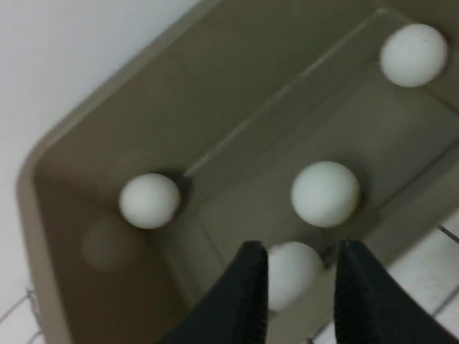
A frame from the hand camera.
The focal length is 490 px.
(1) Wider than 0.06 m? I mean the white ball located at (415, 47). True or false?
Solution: False.
